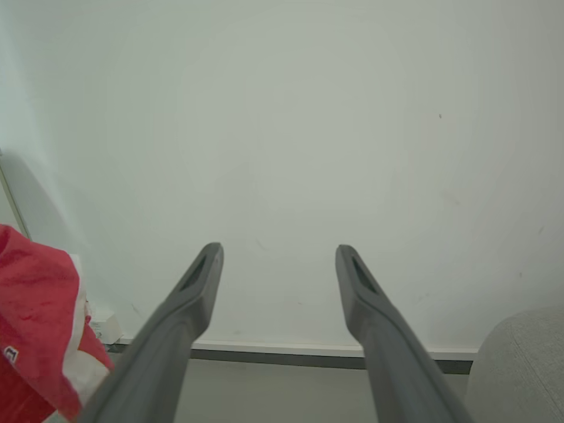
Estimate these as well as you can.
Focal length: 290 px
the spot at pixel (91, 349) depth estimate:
21.4cm
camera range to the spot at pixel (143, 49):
65.8cm
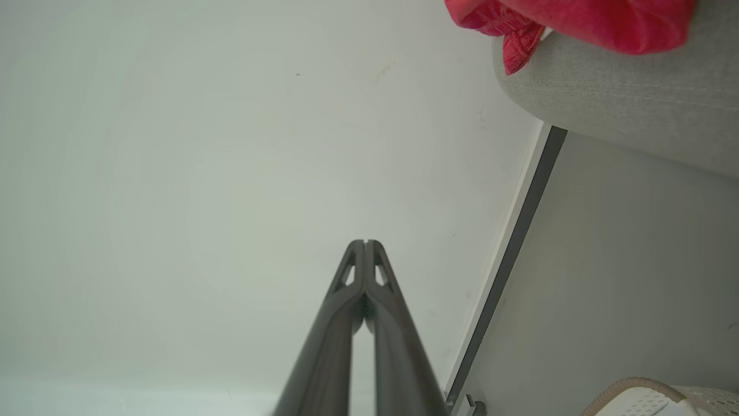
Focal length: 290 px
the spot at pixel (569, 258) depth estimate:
60.5cm
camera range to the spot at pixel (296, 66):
53.3cm
